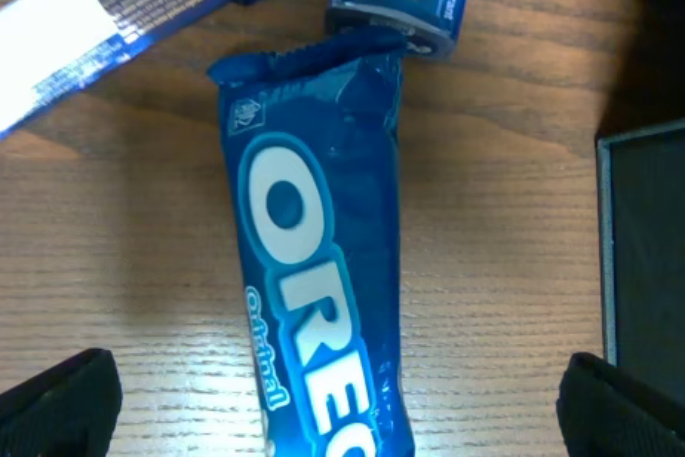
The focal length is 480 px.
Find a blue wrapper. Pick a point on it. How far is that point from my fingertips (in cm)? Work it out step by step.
Where the fingertips would meet: at (331, 377), depth: about 9.5 cm
Blue wrapper: at (310, 100), depth: about 11.8 cm
Forward = object depth - fingertip depth = 11.8 - 9.5 = 2.3 cm
Right of the fingertips: about -0.5 cm
Down from the fingertips: about -6.0 cm
Straight-line distance = sqrt(forward^2 + right^2 + down^2) = sqrt(2.3^2 + (-0.5)^2 + (-6.0)^2) = 6.4 cm
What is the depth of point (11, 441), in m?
0.066
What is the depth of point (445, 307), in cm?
16.1
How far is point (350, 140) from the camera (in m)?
0.117
